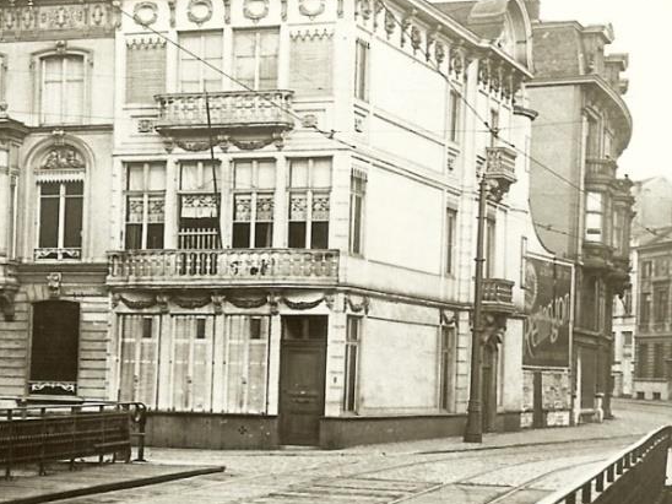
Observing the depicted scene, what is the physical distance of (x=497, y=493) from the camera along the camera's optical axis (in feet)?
72.7

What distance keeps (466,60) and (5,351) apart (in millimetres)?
14552

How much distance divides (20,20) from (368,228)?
32.1 ft

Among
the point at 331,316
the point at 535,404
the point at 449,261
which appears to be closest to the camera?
the point at 331,316

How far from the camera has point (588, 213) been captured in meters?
55.4

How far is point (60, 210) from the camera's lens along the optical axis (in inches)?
1427

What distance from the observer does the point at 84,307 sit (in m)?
35.7

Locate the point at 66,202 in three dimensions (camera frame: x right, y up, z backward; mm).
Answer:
(-6420, 1169, -36250)

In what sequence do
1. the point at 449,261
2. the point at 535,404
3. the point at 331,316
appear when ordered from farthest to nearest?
the point at 535,404 > the point at 449,261 > the point at 331,316

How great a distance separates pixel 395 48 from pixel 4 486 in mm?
18451

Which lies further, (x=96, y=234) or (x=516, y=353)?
(x=516, y=353)

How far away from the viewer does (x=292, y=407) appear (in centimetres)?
3393

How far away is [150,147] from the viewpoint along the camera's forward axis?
35288 millimetres

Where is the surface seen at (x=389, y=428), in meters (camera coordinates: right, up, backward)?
(1.25, -4.15, -36.04)

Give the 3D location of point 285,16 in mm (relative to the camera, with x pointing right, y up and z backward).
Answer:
(-1138, 5270, -34079)

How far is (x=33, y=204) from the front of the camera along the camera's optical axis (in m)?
36.3

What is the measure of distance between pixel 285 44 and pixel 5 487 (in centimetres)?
1600

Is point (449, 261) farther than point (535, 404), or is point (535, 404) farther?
point (535, 404)

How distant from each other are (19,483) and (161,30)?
16.3m

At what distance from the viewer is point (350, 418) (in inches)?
1334

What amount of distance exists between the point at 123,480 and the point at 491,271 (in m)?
22.4

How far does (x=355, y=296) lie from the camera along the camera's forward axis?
112 ft
